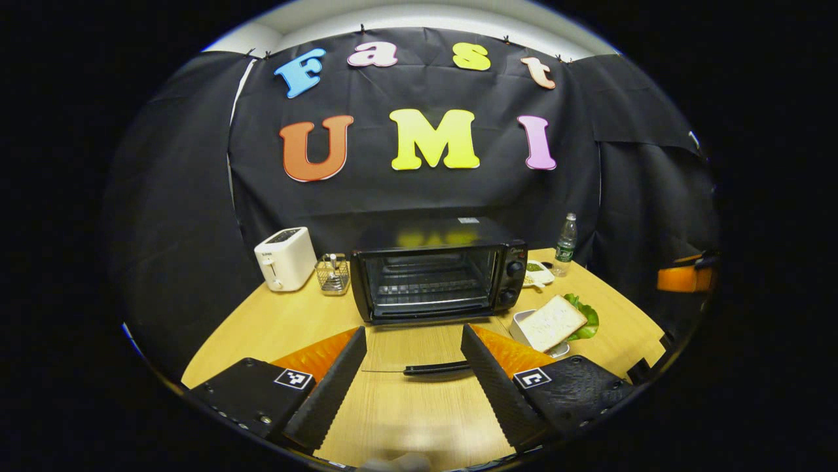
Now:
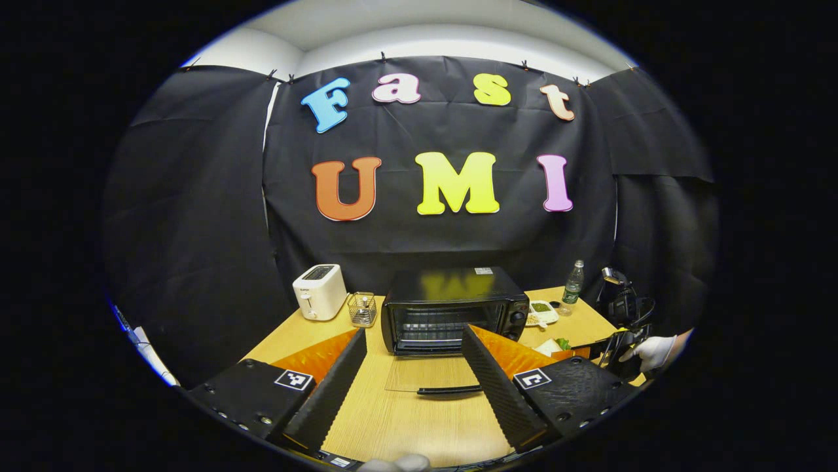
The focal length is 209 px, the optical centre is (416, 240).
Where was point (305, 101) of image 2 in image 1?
[278, 71]
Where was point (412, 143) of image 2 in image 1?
[386, 101]
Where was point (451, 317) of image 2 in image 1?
[435, 277]
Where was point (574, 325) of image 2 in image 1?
[572, 286]
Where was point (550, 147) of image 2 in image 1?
[531, 110]
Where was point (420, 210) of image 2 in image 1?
[395, 164]
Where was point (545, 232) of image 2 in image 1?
[528, 191]
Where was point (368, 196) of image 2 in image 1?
[339, 154]
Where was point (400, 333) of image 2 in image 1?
[377, 297]
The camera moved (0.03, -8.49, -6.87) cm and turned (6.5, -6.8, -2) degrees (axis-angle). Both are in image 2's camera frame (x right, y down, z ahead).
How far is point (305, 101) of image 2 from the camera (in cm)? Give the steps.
In image 1: (278, 71)
Lens distortion: too large to triangulate
Depth: about 69.2 cm
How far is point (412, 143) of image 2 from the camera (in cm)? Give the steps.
In image 1: (386, 101)
Lens distortion: too large to triangulate
Depth: about 76.9 cm
